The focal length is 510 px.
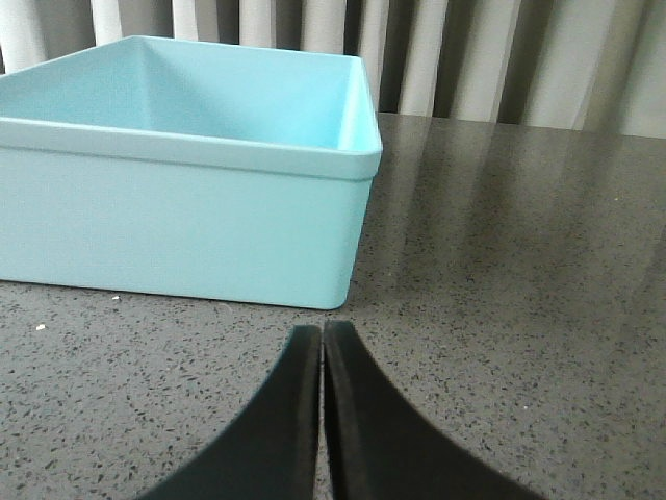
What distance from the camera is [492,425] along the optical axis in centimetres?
24.3

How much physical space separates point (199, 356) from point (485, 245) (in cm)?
24.0

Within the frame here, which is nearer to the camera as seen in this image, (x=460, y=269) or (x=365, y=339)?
(x=365, y=339)

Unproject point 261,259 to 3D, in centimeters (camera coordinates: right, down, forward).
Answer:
(-4.0, 1.8, 28.6)

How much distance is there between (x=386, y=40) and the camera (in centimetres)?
73.4

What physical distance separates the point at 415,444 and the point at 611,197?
1.688ft

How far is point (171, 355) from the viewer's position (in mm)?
264

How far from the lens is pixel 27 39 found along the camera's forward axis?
0.742 m

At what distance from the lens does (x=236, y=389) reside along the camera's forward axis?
24.8cm

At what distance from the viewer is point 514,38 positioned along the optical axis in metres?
0.722

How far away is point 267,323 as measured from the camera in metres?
0.292

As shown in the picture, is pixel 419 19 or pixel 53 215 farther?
pixel 419 19

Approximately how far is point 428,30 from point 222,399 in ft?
2.025

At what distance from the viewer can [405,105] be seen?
2.522ft

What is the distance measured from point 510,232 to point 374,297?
0.162 metres

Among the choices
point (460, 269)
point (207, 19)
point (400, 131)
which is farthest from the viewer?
point (207, 19)

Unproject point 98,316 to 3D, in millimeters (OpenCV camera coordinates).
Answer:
(-132, 50, 287)

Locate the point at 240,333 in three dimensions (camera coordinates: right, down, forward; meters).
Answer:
(-0.051, 0.059, 0.282)

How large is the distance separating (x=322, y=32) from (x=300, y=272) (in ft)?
1.727

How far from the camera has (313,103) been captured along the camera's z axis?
54.9 cm

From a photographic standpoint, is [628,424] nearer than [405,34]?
Yes

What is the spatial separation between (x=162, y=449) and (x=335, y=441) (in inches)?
6.32

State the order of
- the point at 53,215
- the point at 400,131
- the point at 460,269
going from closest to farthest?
the point at 53,215 → the point at 460,269 → the point at 400,131
